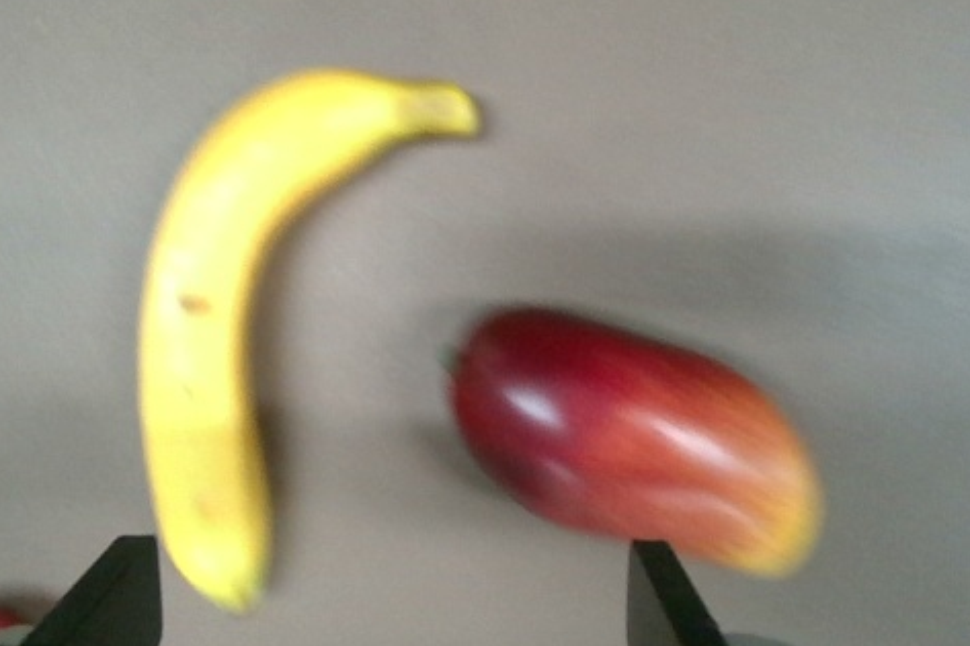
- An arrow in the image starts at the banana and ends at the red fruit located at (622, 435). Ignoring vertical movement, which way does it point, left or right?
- Right
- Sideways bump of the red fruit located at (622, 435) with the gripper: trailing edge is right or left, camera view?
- Left
